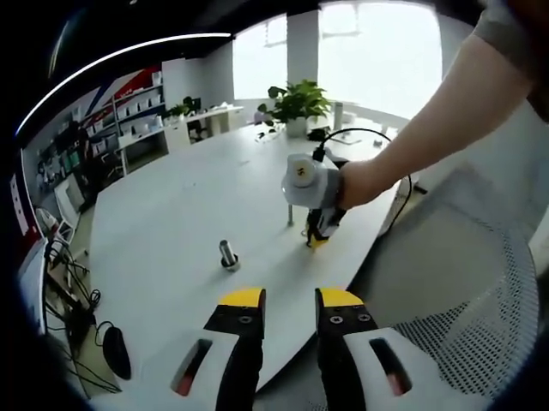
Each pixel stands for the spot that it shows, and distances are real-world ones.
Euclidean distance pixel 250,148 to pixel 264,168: 10.8 inches
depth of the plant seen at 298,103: 34.2 inches
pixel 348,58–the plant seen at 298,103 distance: 78.7 inches
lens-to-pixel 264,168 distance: 26.4 inches
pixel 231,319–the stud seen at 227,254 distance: 9.4 inches
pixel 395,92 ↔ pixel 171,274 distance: 108.7 inches
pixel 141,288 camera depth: 10.3 inches
